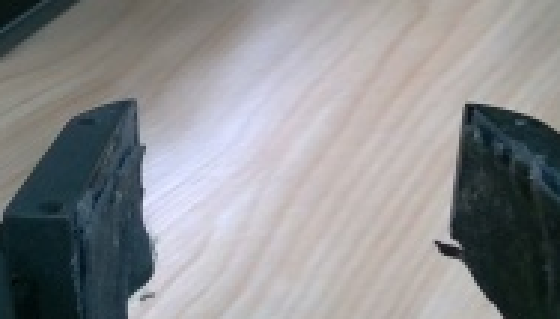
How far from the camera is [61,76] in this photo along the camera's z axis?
0.743ft

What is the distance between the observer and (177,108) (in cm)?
23.8

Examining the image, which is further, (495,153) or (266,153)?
(266,153)

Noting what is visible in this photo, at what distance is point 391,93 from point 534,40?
0.096m

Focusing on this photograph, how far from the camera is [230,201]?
0.753 feet

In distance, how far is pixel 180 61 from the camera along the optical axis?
0.247m

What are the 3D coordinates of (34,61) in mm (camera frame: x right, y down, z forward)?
(-88, -35, 226)

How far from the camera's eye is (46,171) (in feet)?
0.263

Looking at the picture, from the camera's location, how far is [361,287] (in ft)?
0.766

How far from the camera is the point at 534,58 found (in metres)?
0.318

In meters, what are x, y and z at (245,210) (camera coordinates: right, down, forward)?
(-0.013, 0.018, 0.230)

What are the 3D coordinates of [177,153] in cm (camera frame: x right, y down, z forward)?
(-3.7, -0.2, 23.0)

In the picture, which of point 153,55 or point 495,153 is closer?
point 495,153

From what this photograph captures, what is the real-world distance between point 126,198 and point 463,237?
56 millimetres

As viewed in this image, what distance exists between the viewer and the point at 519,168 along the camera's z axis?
0.089 m

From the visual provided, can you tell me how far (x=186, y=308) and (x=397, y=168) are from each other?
0.104 m

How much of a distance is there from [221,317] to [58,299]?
0.468ft

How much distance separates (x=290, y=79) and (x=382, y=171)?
0.052 metres

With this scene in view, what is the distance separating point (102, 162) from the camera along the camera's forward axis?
8.5 cm

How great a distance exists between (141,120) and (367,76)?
3.96 inches
